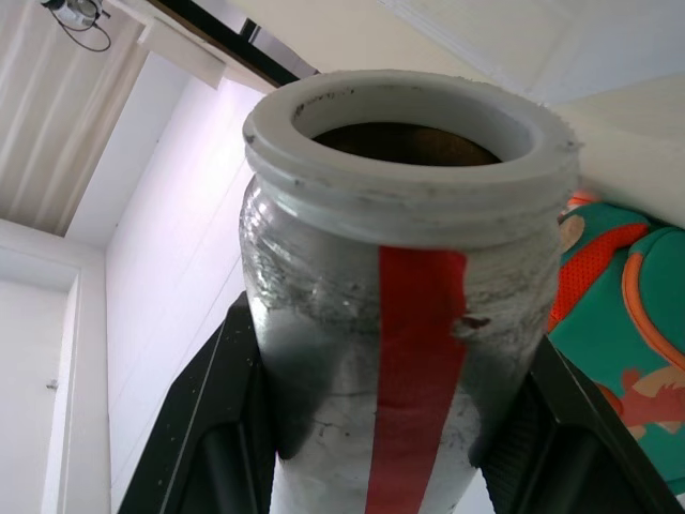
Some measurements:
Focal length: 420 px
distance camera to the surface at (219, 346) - 6.8 centimeters.
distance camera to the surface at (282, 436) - 7.2 centimeters.
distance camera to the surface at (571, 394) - 6.2 centimeters.
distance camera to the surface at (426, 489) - 7.1 centimeters.
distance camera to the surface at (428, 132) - 6.8 centimeters.
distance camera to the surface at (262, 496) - 6.9 centimeters.
